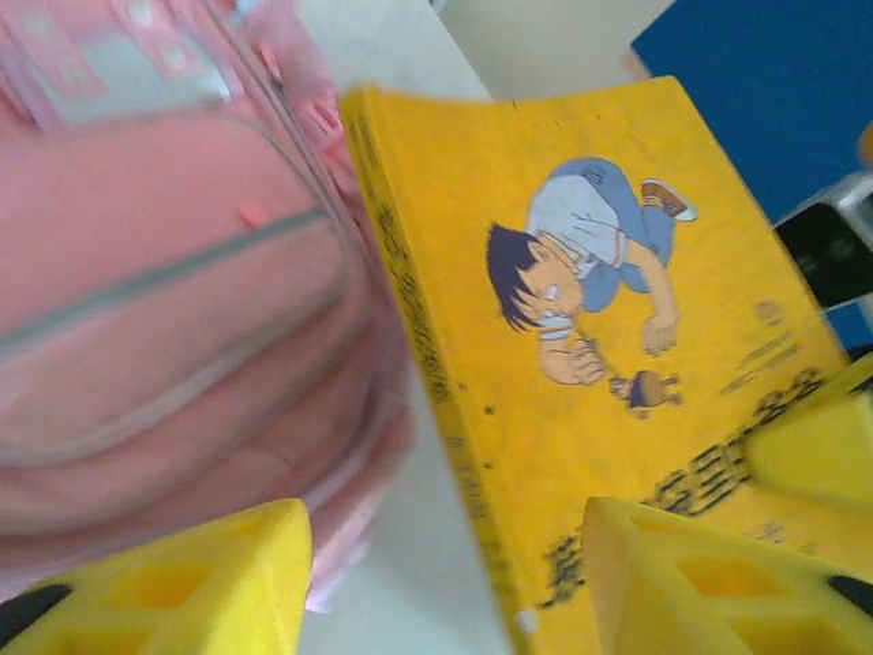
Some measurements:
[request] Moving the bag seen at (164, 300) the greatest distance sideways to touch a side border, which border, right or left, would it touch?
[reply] right
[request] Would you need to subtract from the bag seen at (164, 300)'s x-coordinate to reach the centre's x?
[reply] no
